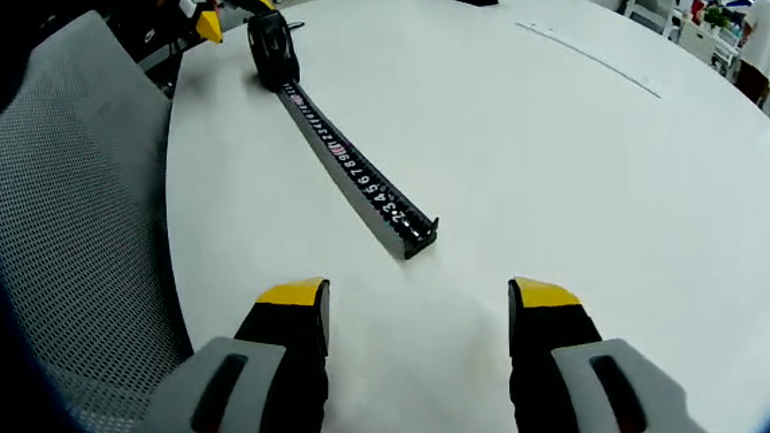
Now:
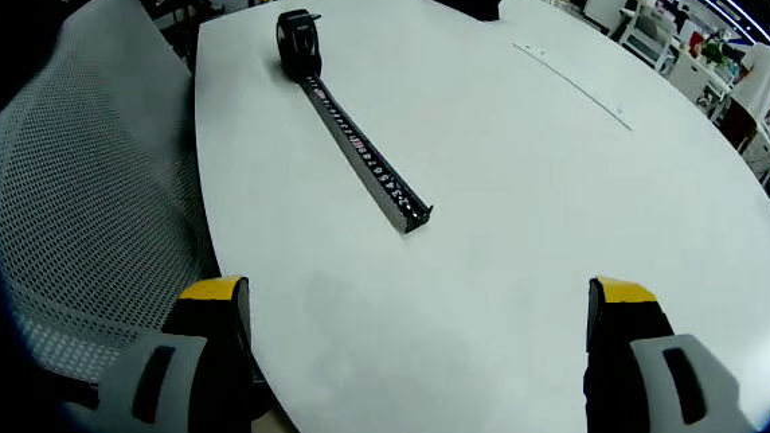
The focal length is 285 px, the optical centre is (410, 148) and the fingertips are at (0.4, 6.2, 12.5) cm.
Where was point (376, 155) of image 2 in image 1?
[362, 161]
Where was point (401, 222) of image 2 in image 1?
[398, 246]
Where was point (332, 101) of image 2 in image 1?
[310, 106]
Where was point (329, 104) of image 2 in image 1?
[307, 109]
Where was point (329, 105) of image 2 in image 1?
[307, 110]
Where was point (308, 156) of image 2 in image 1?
[282, 172]
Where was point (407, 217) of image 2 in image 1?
[405, 238]
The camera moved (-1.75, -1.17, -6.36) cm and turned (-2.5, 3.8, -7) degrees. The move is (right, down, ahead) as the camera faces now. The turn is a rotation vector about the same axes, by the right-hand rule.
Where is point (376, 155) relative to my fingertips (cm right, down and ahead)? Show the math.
In image 1: (362, 161)
Lens distortion: small
With the camera's turn undone = (362, 161) rotated by (2.5, -3.8, 7) degrees = (342, 141)
Shift in x = 342 − 376 = -34 px
Pixels from centre = 342 − 410 = -68 px
Depth = (focal length × move right − pixels from centre × move ahead) ÷ shift = (285 × (-1.75) − (-68) × (-6.36)) ÷ (-34) = (-498.75 − 432.48) ÷ (-34) = -931.23 ÷ (-34) = 27.4 cm
Right of the camera = (x − centre x) × depth ÷ focal length = (376 − 410) × 27.4 ÷ 285 = -3.3 cm
Down from the camera = (y − centre y) × depth ÷ focal length = (155 − 148) × 27.4 ÷ 285 = 0.7 cm
From the fingertips = (right, down, depth) − fingertips = (-3.3, 0.7, 27.4) − (0.4, 6.2, 12.5) = (-3.7, -5.5, 14.9) cm
Between the fingers? no
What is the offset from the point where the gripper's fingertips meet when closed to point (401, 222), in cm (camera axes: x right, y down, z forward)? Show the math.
In image 1: (398, 246)
Lens distortion: small
With the camera's turn undone = (398, 246) rotated by (2.5, -3.8, 7) degrees = (368, 230)
Shift in x = 368 − 401 = -33 px
Pixels from centre = 368 − 410 = -42 px
Depth = (focal length × move right − pixels from centre × move ahead) ÷ shift = (285 × (-1.75) − (-42) × (-6.36)) ÷ (-33) = (-498.75 − 267.12) ÷ (-33) = -765.87 ÷ (-33) = 23.2 cm
Right of the camera ≈ -0.7 cm
Down from the camera ≈ 6.2 cm
From the fingertips = (right, down, depth) − fingertips = (-0.7, 6.2, 23.2) − (0.4, 6.2, 12.5) = (-1.1, 0.0, 10.7) cm
Between the fingers? no
